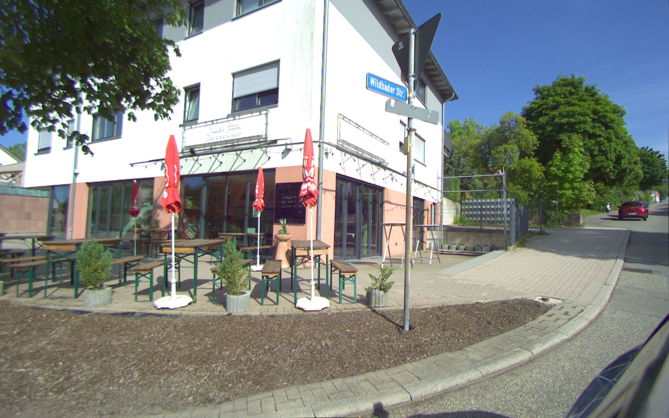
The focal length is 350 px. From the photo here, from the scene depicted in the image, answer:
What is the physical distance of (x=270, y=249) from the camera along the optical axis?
8.90 meters

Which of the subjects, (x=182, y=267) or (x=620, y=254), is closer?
(x=182, y=267)

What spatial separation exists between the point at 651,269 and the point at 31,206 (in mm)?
36000

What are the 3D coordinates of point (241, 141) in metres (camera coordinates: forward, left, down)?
(9.85, 2.51, -1.74)

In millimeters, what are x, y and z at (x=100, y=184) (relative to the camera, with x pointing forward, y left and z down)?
(14202, 9431, -820)

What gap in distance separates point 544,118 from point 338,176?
24094mm

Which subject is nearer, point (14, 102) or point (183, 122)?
point (14, 102)

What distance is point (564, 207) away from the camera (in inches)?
812

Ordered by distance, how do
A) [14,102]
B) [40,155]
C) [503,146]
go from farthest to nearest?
1. [503,146]
2. [40,155]
3. [14,102]

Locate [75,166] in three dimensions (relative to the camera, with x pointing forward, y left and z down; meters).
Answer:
(15.11, 11.11, -1.63)

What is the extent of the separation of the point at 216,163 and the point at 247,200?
1647mm

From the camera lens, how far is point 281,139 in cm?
911

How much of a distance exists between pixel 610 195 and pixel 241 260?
187 feet

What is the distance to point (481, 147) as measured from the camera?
2688 centimetres

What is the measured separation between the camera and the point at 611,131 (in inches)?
974

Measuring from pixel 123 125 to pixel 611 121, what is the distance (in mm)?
30892

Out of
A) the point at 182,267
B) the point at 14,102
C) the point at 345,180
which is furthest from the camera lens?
the point at 345,180

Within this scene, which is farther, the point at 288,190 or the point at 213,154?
the point at 213,154

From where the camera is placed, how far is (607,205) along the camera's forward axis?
1841 inches

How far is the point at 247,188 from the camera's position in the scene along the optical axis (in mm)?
9785

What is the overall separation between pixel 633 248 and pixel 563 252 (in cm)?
277

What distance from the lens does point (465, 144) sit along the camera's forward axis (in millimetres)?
27110

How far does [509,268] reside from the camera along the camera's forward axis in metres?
7.60
